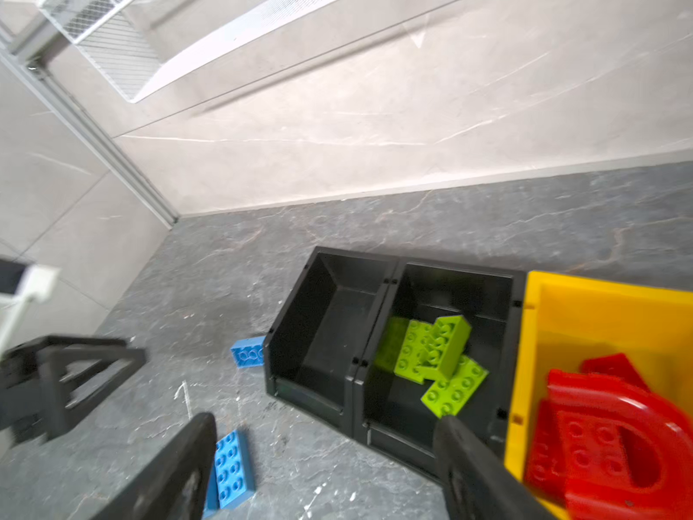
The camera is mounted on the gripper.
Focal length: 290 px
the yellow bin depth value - 25.3 centimeters
